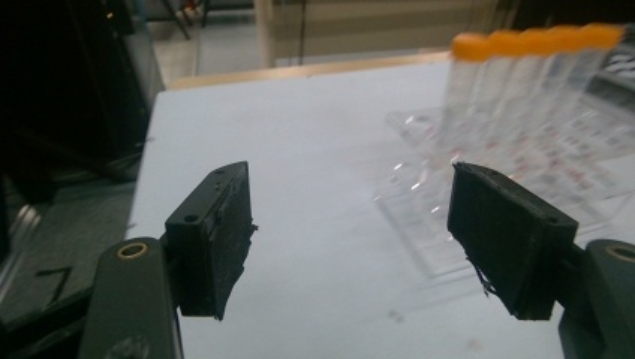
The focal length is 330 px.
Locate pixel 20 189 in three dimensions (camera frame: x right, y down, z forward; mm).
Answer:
(-1126, 37, 1223)

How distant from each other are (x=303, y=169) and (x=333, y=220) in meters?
0.067

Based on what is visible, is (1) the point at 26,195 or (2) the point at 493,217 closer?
(2) the point at 493,217

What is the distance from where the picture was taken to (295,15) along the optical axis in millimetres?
1489

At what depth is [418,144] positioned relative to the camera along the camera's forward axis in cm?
18.9

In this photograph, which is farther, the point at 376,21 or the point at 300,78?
the point at 376,21

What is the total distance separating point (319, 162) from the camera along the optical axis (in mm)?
297

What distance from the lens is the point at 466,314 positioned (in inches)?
7.11

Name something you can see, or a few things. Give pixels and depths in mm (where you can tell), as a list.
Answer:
- clear rack (433, 210)
- tubes (535, 41): 191 mm

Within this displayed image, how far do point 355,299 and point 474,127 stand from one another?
13.0 centimetres

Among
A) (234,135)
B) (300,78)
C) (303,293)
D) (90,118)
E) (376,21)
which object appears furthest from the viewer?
(376,21)

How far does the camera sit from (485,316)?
0.180 m

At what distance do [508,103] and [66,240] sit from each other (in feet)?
4.621

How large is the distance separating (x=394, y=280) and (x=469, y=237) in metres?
0.114

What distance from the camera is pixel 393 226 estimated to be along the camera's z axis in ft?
0.768

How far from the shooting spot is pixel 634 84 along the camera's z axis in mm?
341

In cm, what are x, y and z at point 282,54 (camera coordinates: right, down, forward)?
(-17.1, -61.4, 159.3)

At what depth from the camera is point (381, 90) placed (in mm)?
427
